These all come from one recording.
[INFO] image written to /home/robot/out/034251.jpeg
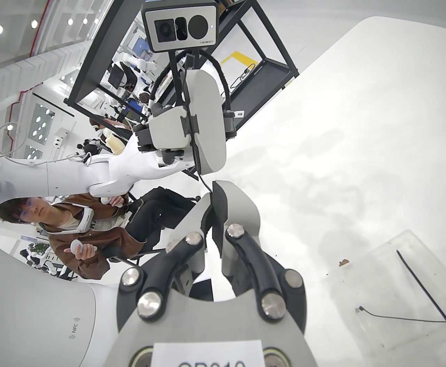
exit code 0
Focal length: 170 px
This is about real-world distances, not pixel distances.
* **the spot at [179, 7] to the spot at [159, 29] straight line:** 25 millimeters.
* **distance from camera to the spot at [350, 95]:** 298 millimeters.
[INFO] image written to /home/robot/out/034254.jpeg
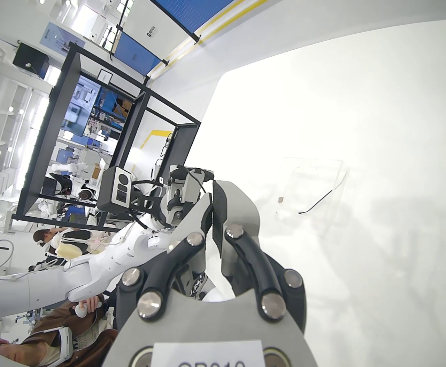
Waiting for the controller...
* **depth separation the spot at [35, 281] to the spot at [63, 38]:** 3545 millimeters.
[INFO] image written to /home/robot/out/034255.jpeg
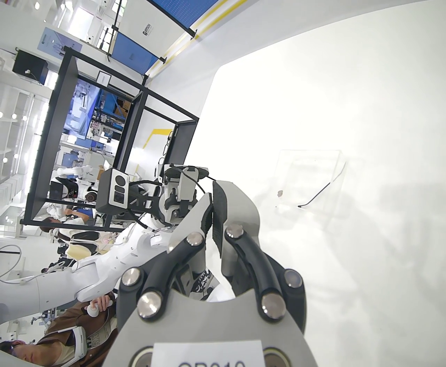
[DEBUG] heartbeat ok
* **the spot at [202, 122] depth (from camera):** 622 millimeters.
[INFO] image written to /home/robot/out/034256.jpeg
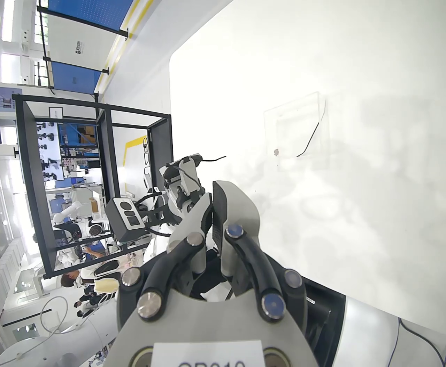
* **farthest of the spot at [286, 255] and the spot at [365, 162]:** The spot at [286, 255].
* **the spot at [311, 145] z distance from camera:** 286 millimeters.
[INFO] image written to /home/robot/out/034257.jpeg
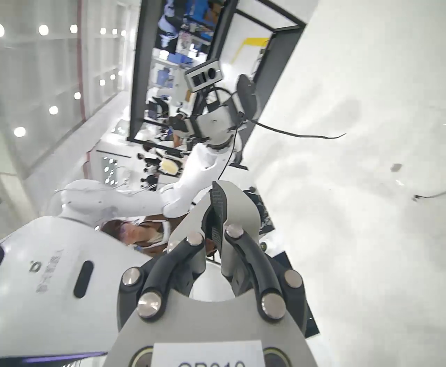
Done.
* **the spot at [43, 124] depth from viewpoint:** 2781 millimeters.
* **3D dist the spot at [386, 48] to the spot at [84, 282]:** 647 millimeters.
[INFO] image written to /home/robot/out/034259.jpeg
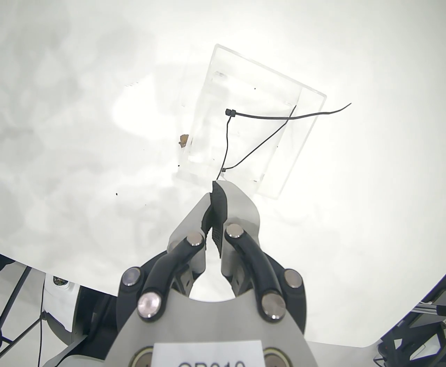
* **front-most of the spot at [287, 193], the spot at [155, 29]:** The spot at [155, 29].
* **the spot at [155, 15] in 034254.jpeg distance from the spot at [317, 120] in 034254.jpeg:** 4703 millimeters.
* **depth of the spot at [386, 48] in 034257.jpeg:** 225 millimeters.
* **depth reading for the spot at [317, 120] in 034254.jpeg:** 315 millimeters.
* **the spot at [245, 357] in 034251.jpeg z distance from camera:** 46 millimeters.
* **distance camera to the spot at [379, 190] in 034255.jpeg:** 209 millimeters.
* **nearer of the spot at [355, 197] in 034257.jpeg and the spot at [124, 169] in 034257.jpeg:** The spot at [355, 197] in 034257.jpeg.
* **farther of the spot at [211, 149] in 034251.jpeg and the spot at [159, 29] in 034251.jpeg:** The spot at [159, 29] in 034251.jpeg.
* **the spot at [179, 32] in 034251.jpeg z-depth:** 141 millimeters.
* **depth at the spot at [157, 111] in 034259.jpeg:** 159 millimeters.
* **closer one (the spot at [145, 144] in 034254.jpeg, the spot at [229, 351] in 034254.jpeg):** The spot at [229, 351] in 034254.jpeg.
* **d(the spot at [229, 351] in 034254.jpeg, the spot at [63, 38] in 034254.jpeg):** 6896 millimeters.
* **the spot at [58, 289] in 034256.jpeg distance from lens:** 3672 millimeters.
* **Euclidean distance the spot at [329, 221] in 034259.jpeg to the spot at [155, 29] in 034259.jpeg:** 291 millimeters.
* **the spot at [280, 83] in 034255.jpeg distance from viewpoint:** 386 millimeters.
